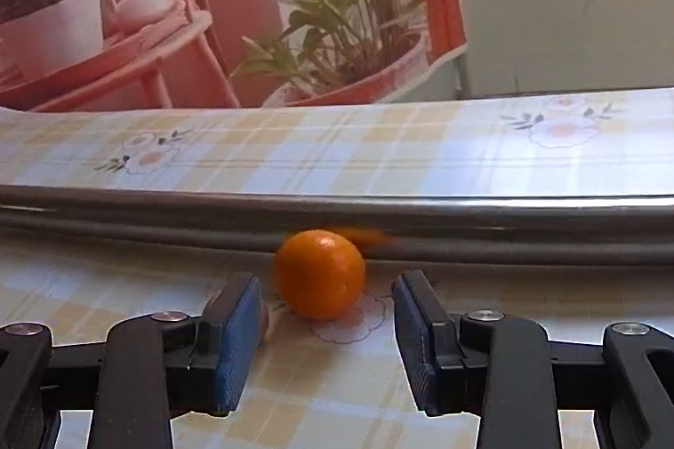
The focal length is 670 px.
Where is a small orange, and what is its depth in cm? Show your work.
Location: (319, 273)
Opposite edges: (319, 229), (319, 320)
Apparent span = 320 - 229 = 91 px
Physical span: about 3.6 cm
Distance from the camera = focal length * physical span / apparent span = 670 * 3.6 / 91 = 26.5 cm
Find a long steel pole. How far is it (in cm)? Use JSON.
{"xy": [445, 215], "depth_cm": 26.2}
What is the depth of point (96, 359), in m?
0.090
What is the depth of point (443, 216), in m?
0.263
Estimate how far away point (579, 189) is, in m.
0.296
